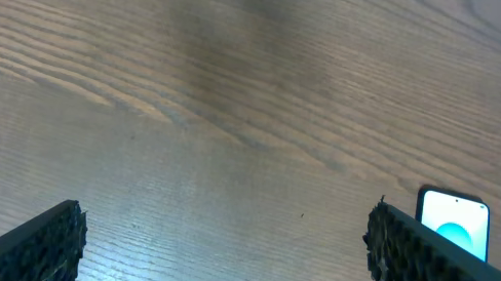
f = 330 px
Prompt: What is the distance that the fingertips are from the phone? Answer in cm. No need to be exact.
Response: Approximately 34 centimeters

